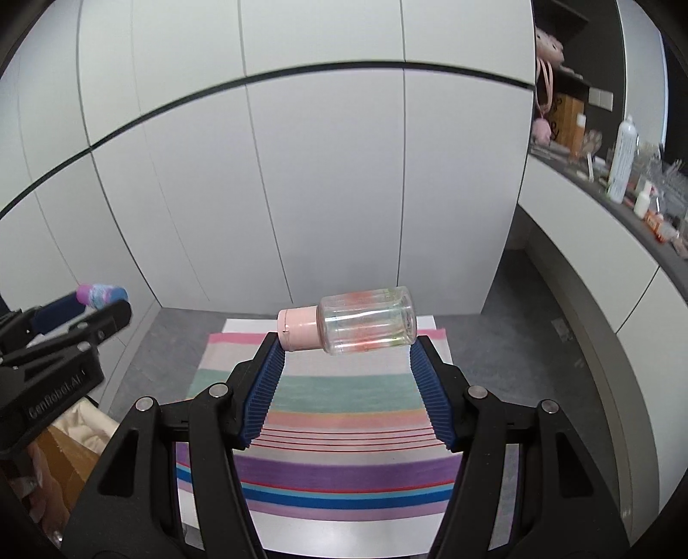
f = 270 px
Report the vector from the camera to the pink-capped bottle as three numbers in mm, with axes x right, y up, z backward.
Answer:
(9, -23, -119)
